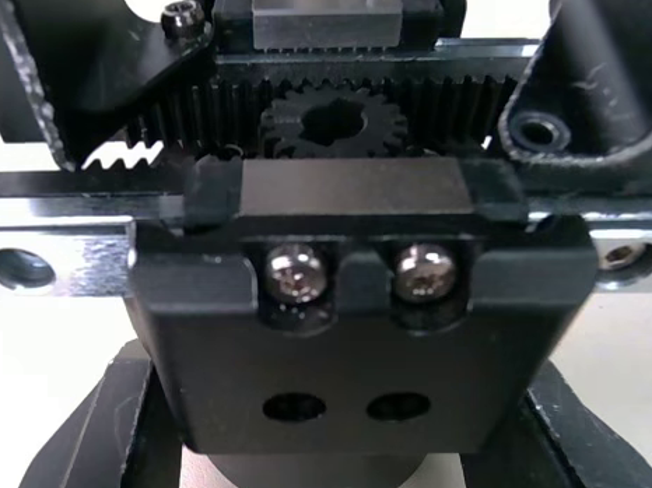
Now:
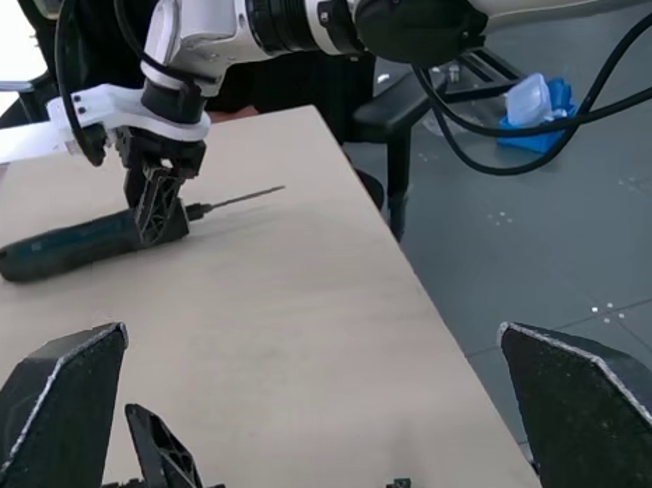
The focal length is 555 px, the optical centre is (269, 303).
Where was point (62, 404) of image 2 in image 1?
on the gripper
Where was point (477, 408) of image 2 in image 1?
out of view
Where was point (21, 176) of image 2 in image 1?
out of view
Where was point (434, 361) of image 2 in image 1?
out of view
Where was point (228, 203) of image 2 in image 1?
out of view
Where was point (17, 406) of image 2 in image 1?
on the gripper
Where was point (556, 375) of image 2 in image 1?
on the gripper
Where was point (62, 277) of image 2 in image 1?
out of view
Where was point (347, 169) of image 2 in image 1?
out of view
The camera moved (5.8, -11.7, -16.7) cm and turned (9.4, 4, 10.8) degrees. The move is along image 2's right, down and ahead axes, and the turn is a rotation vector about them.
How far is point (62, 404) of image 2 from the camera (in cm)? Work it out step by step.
In image 1: it moves with the camera, so can't triangulate
Depth: about 7.3 cm
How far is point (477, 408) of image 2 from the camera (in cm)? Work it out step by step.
In image 1: out of view, so can't triangulate
Depth: about 33.2 cm
